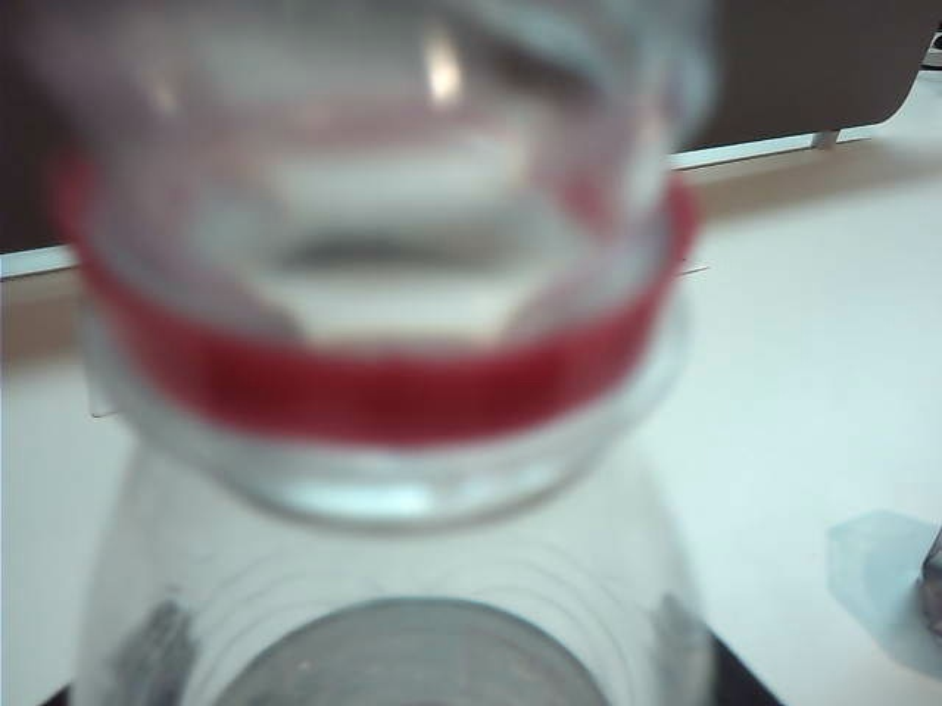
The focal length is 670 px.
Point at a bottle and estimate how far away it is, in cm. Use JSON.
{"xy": [339, 403], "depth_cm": 34.0}
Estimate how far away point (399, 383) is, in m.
0.35
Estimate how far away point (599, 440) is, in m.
0.34
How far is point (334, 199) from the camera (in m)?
0.45
